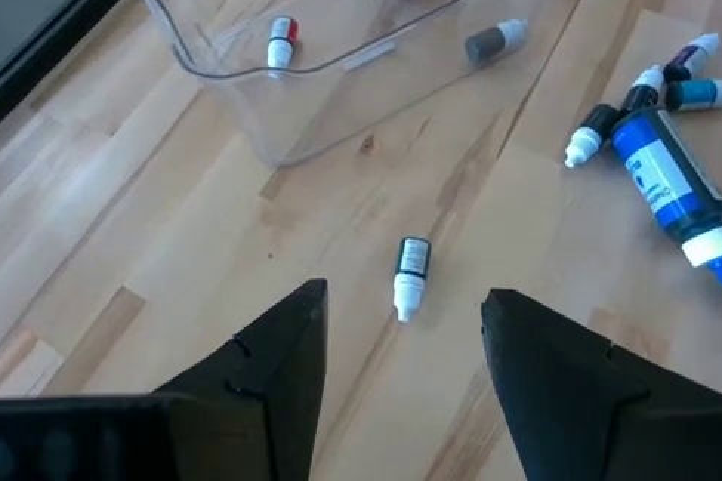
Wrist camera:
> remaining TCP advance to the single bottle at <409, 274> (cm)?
15.2 cm.
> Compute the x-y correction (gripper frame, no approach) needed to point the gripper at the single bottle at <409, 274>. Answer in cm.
1.4 cm to the right and 6.8 cm down.
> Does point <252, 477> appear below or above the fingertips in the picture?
Below.
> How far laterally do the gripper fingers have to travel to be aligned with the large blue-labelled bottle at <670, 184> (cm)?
16.1 cm to the right.
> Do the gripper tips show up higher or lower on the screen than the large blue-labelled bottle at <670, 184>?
Lower.
